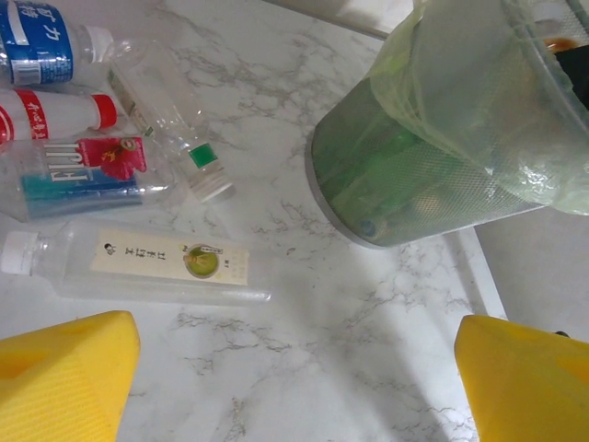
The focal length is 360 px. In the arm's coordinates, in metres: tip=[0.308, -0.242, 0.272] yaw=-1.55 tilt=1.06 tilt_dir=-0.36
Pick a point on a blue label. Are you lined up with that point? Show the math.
Blue label: pixel (33, 34)
Spot straight below the gripper: (121, 363)
Offset right in the picture ≈ -0.123 m
Offset up in the picture ≈ 0.236 m
Picture right, in the arm's axes = (cos(yaw), sin(yaw)) = (cos(-1.55), sin(-1.55)) = (0.021, -1.000)
Picture up, in the arm's axes = (-sin(yaw), cos(yaw)) = (1.000, 0.021)
Move = offset right · picture right + offset up · picture up = -0.123 · (0.021, -1.000) + 0.236 · (1.000, 0.021) = (0.233, 0.128) m
Target = tip + move = (0.308, -0.242) + (0.233, 0.128) = (0.541, -0.114) m
Length of the move = √(0.233² + 0.128²) = 0.266 m
Lined up (within 0.02 m)? 0.266 ≥ 0.02, so no
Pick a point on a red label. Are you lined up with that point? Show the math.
Red label: pixel (38, 122)
Spot straight below the gripper: (121, 363)
Offset right in the picture ≈ -0.103 m
Offset up in the picture ≈ 0.172 m
Picture right, in the arm's axes = (cos(yaw), sin(yaw)) = (cos(-1.55), sin(-1.55)) = (0.021, -1.000)
Picture up, in the arm's axes = (-sin(yaw), cos(yaw)) = (1.000, 0.021)
Move = offset right · picture right + offset up · picture up = -0.103 · (0.021, -1.000) + 0.172 · (1.000, 0.021) = (0.170, 0.107) m
Target = tip + move = (0.308, -0.242) + (0.170, 0.107) = (0.478, -0.135) m
Length of the move = √(0.170² + 0.107²) = 0.201 m
Lined up (within 0.02 m)? 0.201 ≥ 0.02, so no
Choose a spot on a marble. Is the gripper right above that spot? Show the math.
Marble: pixel (344, 358)
Spot straight below the gripper: (121, 363)
Offset right in the picture ≈ 0.236 m
Offset up in the picture ≈ 0.015 m
Picture right, in the arm's axes = (cos(yaw), sin(yaw)) = (cos(-1.55), sin(-1.55)) = (0.021, -1.000)
Picture up, in the arm's axes = (-sin(yaw), cos(yaw)) = (1.000, 0.021)
Move = offset right · picture right + offset up · picture up = 0.236 · (0.021, -1.000) + 0.015 · (1.000, 0.021) = (0.020, -0.236) m
Target = tip + move = (0.308, -0.242) + (0.020, -0.236) = (0.328, -0.478) m
Length of the move = √(0.020² + (-0.236)²) = 0.237 m
Lined up (within 0.02 m)? 0.237 ≥ 0.02, so no
